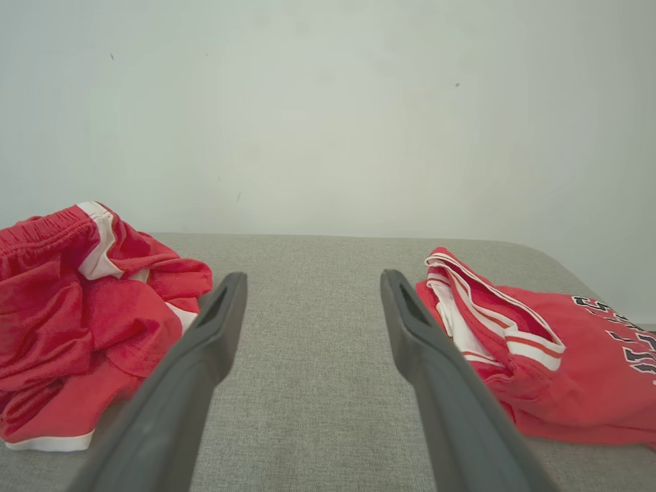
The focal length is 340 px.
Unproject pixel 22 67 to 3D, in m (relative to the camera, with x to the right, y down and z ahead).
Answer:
(-0.524, -0.308, 0.569)

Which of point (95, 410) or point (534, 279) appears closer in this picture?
point (95, 410)

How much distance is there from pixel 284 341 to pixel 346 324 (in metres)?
0.059

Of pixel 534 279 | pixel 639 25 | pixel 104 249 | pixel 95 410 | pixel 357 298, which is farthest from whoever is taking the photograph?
pixel 639 25

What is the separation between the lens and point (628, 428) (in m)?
0.201

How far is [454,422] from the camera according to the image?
0.208 ft

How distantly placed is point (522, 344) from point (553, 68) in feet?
1.809

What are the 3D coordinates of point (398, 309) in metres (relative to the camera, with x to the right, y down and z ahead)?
(0.020, 0.018, 0.093)

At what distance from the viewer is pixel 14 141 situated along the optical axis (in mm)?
619

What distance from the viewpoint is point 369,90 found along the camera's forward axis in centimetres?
56.9

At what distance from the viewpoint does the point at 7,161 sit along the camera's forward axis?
63.5 cm

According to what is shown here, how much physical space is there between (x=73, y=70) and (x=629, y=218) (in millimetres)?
1036

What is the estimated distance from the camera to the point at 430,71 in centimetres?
55.5

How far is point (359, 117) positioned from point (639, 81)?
45.9 centimetres

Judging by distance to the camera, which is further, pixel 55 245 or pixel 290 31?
pixel 290 31

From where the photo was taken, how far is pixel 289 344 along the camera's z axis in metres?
0.277

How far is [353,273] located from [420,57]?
38.5 centimetres

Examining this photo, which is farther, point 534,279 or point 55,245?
point 534,279

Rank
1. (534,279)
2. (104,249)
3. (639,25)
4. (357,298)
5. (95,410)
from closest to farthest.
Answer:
(95,410), (104,249), (357,298), (534,279), (639,25)

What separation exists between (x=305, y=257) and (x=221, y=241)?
131 millimetres

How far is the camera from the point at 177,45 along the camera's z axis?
55.2cm

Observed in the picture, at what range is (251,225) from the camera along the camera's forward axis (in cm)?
67.2

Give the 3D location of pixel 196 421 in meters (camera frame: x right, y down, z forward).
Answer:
(-0.028, 0.037, 0.068)
